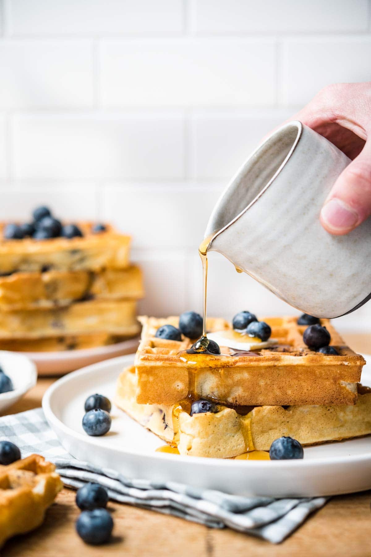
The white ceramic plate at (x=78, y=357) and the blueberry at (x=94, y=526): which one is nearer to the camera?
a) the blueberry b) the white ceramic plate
a
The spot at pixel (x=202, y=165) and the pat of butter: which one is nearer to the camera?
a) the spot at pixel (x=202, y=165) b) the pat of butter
b
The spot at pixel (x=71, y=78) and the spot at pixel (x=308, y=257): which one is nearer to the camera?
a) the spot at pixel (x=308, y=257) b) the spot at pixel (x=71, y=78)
a
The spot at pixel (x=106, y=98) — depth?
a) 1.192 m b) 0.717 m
b
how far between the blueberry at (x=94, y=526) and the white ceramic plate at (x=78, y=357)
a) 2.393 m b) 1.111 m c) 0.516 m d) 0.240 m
d
